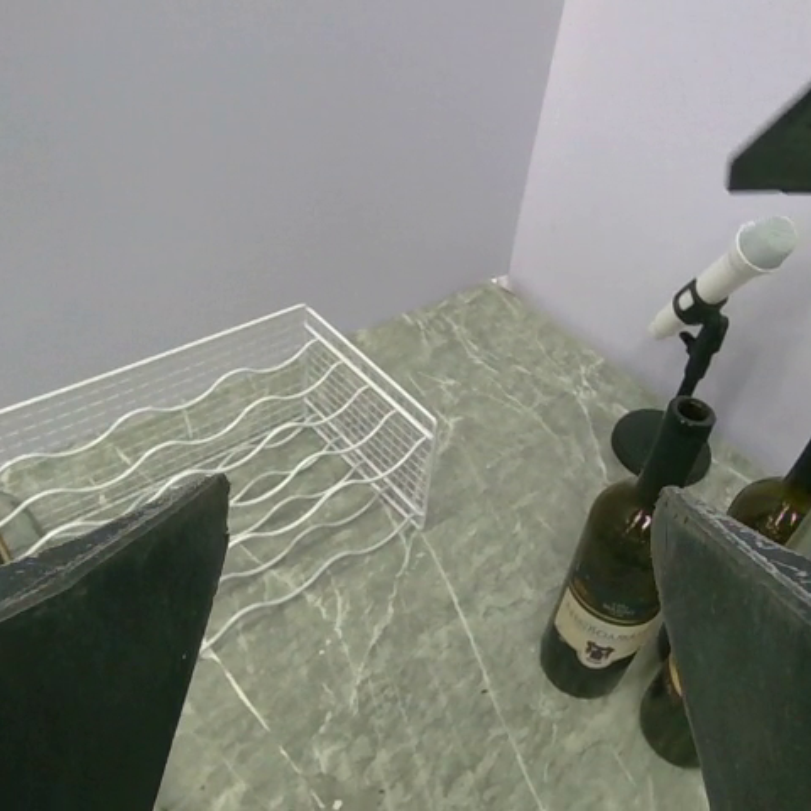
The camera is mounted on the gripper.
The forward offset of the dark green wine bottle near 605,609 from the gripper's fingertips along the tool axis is 139 millimetres.
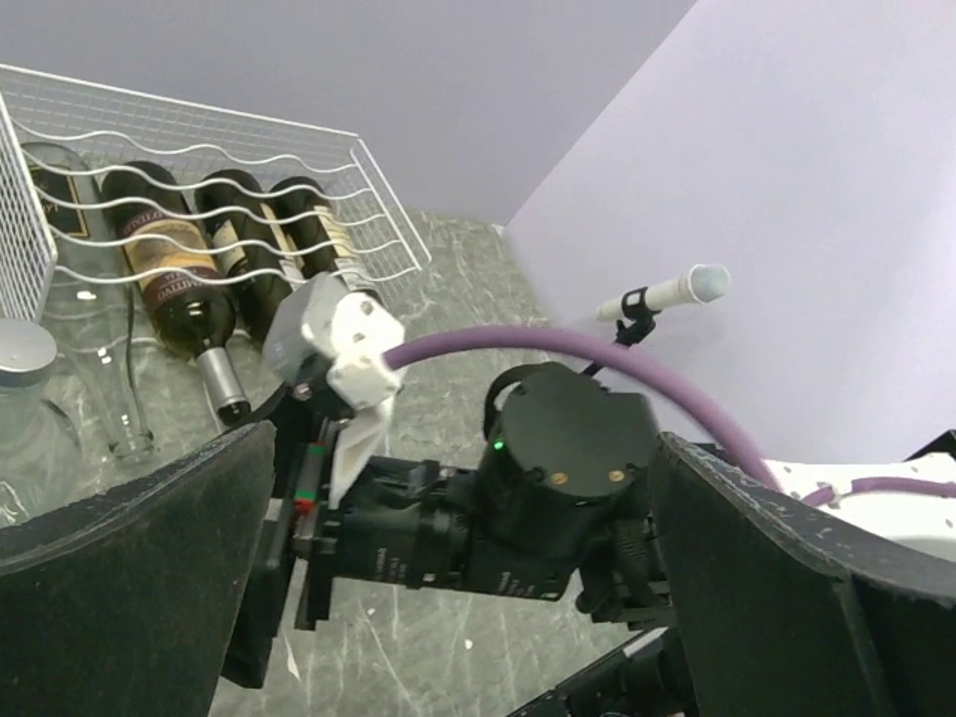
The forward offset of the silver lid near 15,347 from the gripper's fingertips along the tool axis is 112 millimetres.
